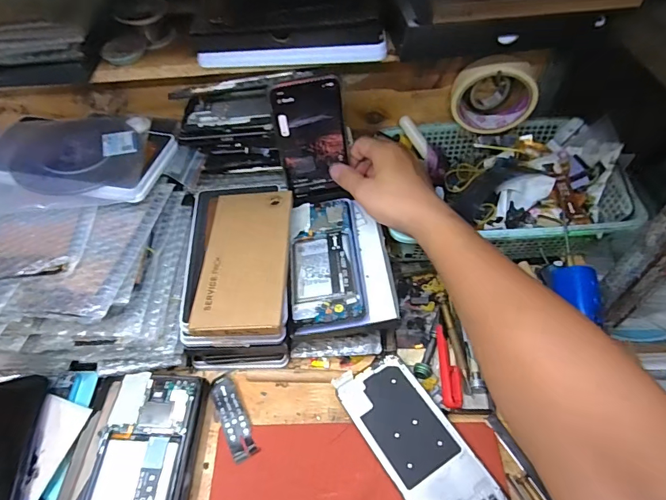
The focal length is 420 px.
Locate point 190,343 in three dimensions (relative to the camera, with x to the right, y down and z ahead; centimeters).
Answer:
(-14.0, 9.1, 39.7)

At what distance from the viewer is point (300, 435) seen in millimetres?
382

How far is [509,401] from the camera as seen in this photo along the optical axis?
0.292 m

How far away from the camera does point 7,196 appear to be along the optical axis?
0.387m

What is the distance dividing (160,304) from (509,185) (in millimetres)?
409

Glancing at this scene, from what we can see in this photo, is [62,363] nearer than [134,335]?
No

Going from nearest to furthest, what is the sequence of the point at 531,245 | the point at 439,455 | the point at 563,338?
the point at 563,338
the point at 439,455
the point at 531,245

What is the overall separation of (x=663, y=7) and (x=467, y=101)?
185 millimetres

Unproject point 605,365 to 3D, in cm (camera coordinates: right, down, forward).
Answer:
(16.2, 7.0, 25.3)

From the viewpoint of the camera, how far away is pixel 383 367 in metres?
0.402

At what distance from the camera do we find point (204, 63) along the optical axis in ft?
1.347

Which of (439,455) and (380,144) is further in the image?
(380,144)

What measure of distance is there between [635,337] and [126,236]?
0.622 m

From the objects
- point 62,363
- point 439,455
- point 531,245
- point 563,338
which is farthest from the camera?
point 531,245

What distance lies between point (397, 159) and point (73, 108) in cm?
39.4

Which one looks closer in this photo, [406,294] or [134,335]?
[134,335]

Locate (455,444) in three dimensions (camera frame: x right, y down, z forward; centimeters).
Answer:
(10.6, 17.0, 36.0)

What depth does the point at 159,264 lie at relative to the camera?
16.10 inches

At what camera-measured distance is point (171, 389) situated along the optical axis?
0.385 m

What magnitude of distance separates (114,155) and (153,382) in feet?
0.757

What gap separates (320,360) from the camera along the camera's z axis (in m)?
0.433

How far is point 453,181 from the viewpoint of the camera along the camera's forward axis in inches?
21.45

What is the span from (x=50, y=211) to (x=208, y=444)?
0.263 meters
